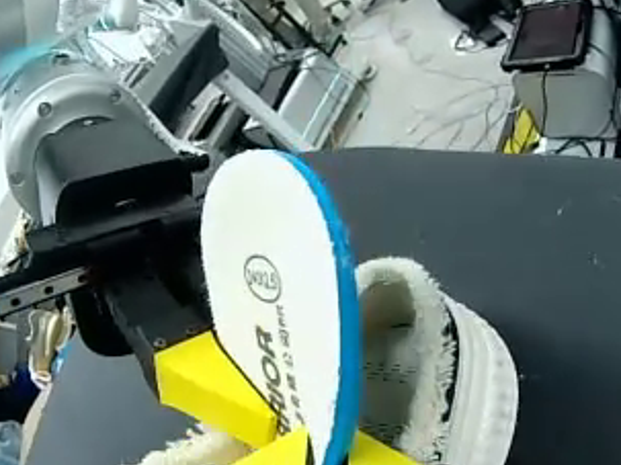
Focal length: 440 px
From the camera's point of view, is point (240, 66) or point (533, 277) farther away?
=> Point (240, 66)
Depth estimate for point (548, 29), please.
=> About 79.5cm
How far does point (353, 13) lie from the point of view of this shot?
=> About 258.5cm
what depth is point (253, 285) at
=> About 10.9cm
